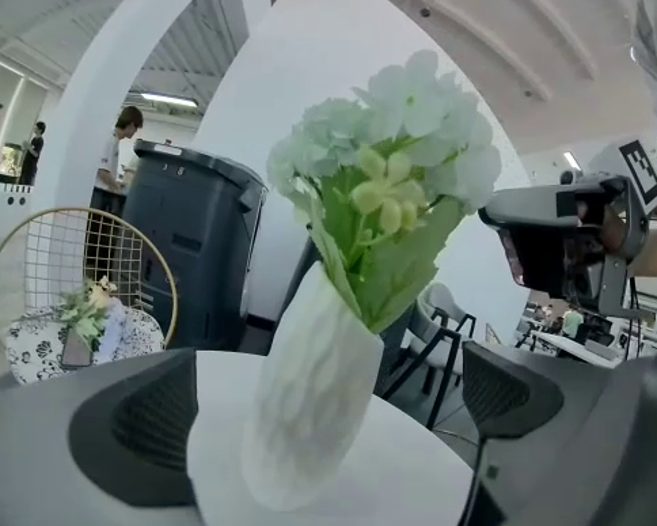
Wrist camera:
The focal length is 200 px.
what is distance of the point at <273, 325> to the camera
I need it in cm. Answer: 157.5 cm
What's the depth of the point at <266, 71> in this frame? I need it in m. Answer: 1.266 m
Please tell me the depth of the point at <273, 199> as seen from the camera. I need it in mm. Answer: 1482 mm
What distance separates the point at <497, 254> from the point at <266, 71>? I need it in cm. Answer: 290.0 cm
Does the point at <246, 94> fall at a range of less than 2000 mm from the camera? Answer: yes
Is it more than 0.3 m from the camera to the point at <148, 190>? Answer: yes
